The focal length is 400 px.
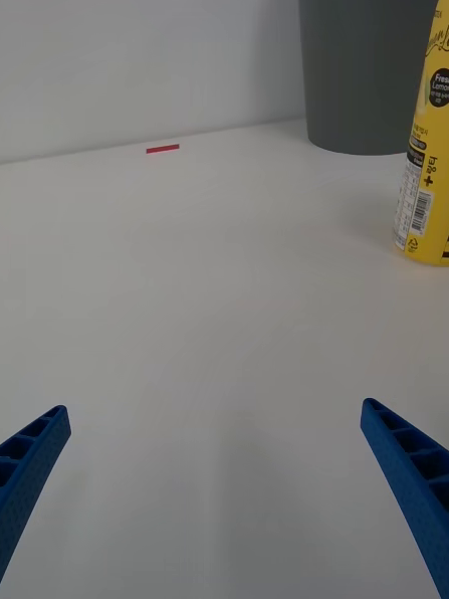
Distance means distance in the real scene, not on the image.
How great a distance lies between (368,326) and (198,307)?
0.111 meters

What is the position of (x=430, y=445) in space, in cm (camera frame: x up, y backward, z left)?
(-4.1, -11.1, -5.8)

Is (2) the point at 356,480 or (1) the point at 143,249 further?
(1) the point at 143,249

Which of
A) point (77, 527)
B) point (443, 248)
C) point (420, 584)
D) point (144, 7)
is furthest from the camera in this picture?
point (144, 7)

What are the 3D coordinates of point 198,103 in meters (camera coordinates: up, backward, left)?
(0.273, -0.547, 0.036)

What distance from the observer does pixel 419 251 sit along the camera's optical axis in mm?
282

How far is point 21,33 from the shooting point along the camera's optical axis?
47.7 centimetres

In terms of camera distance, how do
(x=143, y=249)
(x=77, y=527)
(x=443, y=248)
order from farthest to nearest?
(x=143, y=249) → (x=443, y=248) → (x=77, y=527)

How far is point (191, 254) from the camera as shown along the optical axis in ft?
1.074

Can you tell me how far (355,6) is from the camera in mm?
360

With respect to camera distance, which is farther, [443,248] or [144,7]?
[144,7]

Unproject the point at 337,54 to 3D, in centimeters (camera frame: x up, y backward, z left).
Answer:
(24.6, -39.7, -11.3)

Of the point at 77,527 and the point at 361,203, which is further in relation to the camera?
the point at 361,203

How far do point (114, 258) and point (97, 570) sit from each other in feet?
0.766

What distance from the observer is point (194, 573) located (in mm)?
150

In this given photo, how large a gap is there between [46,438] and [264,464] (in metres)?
0.102

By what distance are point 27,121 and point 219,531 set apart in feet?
1.886

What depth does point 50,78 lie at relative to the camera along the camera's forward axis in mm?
510

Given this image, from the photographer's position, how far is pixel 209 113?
21.93 inches

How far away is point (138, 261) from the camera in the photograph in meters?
0.328

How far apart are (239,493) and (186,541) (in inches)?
1.14

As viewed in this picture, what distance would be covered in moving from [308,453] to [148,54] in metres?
0.522

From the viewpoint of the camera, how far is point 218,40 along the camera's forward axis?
1.654ft
